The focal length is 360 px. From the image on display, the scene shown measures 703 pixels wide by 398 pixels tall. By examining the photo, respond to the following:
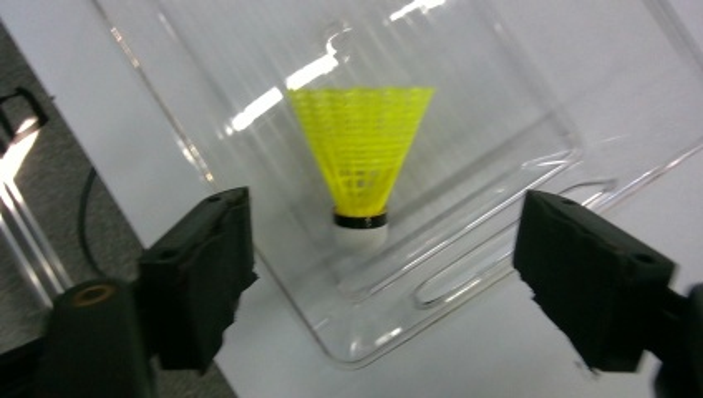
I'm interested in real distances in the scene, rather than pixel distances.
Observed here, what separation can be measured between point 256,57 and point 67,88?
10.8 centimetres

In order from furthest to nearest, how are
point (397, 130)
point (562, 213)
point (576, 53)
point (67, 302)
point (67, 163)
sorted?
point (67, 163)
point (576, 53)
point (397, 130)
point (562, 213)
point (67, 302)

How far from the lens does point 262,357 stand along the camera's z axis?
20.0 cm

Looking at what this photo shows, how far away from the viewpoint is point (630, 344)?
0.068 metres

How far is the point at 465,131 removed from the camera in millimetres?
193

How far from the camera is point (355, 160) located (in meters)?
0.152

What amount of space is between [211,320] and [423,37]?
0.176 m

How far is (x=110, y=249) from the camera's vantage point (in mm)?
771

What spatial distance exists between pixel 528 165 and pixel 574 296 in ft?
0.425

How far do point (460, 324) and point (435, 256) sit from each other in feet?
0.130

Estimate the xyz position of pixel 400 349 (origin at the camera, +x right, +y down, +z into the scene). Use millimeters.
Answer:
(27, 82, 197)

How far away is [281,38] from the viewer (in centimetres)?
19.4

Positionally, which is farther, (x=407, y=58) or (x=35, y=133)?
(x=35, y=133)

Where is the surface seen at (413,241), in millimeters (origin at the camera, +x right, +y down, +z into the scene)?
(33, 23, 195)

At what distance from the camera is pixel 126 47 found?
19.7 cm

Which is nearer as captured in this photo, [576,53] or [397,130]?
[397,130]

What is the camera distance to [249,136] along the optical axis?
7.73 inches
